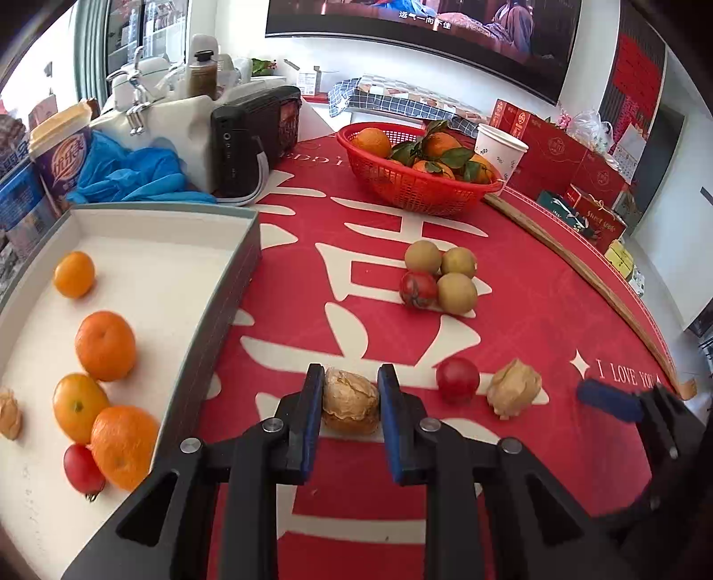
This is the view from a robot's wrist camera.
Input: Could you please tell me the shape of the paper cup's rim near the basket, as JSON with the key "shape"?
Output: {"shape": "round"}
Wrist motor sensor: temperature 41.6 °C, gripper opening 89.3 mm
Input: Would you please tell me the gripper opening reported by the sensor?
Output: 89.3 mm
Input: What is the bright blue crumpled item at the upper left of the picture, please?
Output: It looks like a blue rubber glove.
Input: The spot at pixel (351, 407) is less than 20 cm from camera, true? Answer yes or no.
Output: Yes.
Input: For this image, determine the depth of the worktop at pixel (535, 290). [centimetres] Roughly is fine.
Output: 20 cm.
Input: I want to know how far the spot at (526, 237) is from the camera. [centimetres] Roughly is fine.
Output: 25 cm.
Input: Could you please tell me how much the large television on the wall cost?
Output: Sorry, I can't tell the television's price from a photo.
